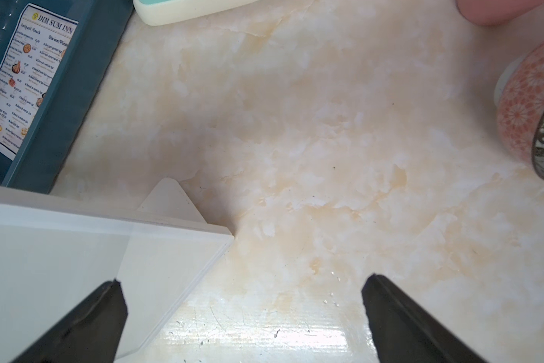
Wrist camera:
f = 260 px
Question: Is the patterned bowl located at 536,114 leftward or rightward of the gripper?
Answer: Right, I think.

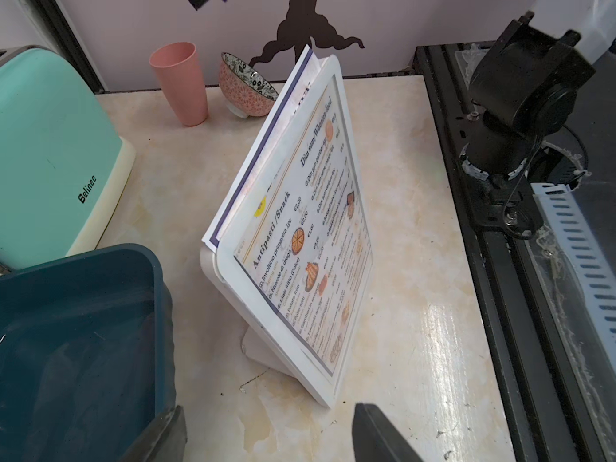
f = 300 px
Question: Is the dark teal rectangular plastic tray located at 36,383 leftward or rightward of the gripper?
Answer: Left, I think.

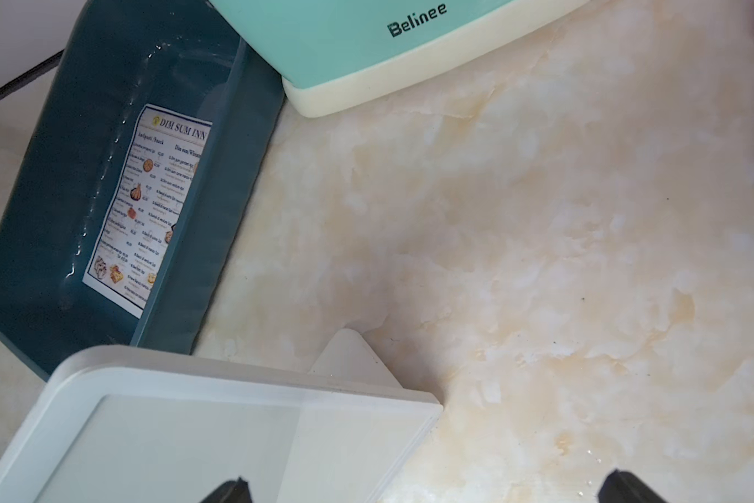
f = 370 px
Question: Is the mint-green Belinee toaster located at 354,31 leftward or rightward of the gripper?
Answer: Left, I think.

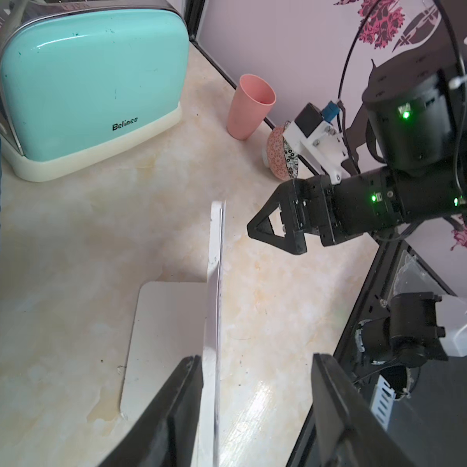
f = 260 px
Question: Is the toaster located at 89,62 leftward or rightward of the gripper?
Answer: Left, I think.

